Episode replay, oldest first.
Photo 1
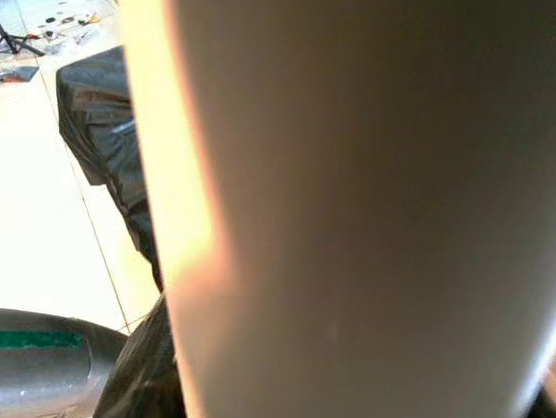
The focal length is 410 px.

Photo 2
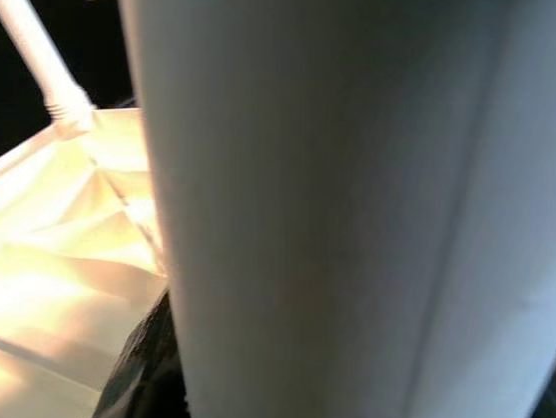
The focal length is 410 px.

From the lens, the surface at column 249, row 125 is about 47 mm away.
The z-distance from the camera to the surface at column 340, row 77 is 43 mm.
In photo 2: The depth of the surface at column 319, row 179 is 47 mm.
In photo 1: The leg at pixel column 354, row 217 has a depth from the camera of 49 mm.
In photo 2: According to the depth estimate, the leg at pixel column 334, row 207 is 48 mm from the camera.
